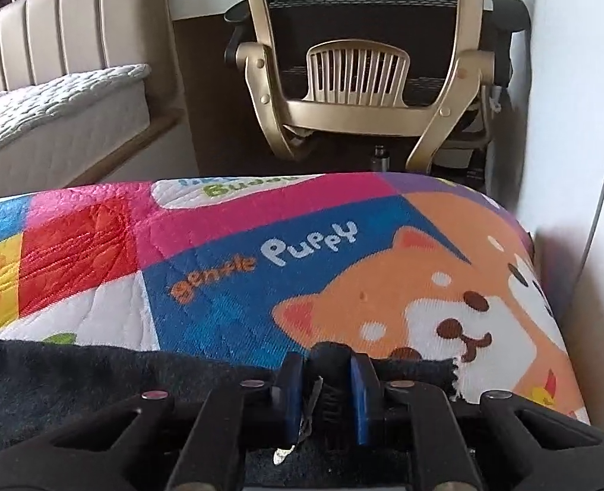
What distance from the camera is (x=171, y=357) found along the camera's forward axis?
0.617 feet

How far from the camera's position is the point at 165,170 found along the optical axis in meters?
1.26

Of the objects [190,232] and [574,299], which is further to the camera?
[574,299]

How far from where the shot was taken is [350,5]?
750 millimetres

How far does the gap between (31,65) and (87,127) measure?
62.5cm

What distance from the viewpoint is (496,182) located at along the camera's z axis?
0.99 meters

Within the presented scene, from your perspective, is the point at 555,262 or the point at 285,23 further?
the point at 285,23

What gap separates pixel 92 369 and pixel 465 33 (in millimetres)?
771

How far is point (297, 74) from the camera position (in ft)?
2.77

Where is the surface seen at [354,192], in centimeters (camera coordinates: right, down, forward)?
(3.8, -3.9, 32.1)

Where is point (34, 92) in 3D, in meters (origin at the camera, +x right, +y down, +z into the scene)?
(-0.823, -0.471, 1.126)

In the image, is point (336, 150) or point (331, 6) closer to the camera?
point (331, 6)

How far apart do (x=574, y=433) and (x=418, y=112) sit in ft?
2.48

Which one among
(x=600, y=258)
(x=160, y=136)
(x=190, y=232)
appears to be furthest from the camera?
(x=160, y=136)

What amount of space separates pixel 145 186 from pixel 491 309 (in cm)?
27.1

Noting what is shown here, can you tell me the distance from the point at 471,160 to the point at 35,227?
2.818ft

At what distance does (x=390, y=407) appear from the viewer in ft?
0.29

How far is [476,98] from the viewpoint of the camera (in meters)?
0.76

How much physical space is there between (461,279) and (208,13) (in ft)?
3.75

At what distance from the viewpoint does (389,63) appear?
75.1 cm

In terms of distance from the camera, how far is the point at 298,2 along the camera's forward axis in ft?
2.56

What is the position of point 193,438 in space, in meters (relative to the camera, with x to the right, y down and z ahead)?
(-0.019, 0.033, 0.070)

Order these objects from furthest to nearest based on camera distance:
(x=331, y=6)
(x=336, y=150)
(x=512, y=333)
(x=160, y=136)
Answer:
(x=160, y=136) → (x=336, y=150) → (x=331, y=6) → (x=512, y=333)
